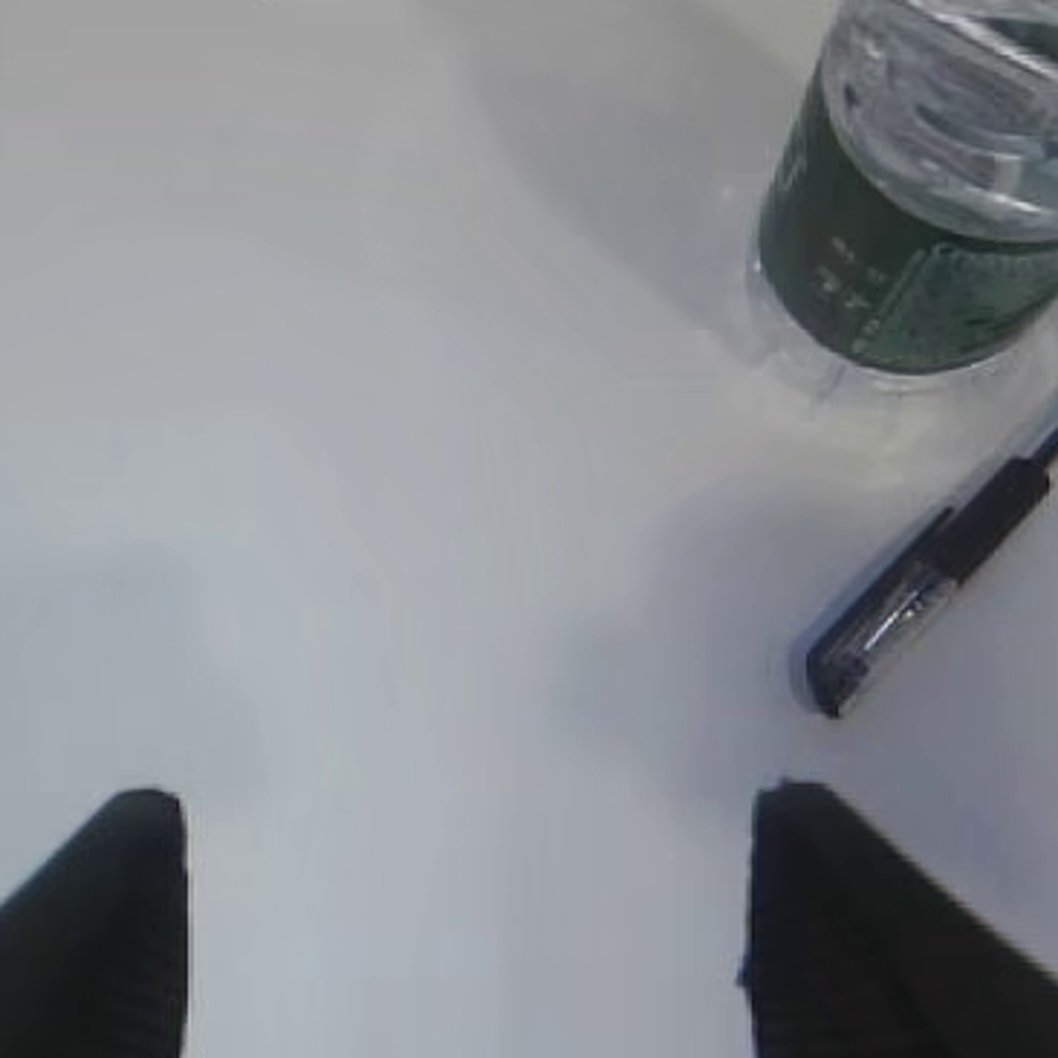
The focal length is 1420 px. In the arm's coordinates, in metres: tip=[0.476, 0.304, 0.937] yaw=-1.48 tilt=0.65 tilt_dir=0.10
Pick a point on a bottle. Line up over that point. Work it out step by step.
Bottle: pixel (1018, 128)
Where the gripper would land: (460, 912)
Offset right in the picture ≈ 0.080 m
Offset up in the picture ≈ 0.108 m
Picture right, in the arm's axes = (cos(yaw), sin(yaw)) = (cos(-1.48), sin(-1.48)) = (0.091, -0.996)
Picture up, in the arm's axes = (-sin(yaw), cos(yaw)) = (0.996, 0.091)
Move = offset right · picture right + offset up · picture up = 0.080 · (0.091, -0.996) + 0.108 · (0.996, 0.091) = (0.115, -0.070) m
New position = tip + move = (0.476, 0.304) + (0.115, -0.070) = (0.591, 0.234) m
Distance to move = √(0.115² + (-0.070)²) = 0.135 m
Lined up before the move (within 0.02 m)? 0.135 ≥ 0.02, so no
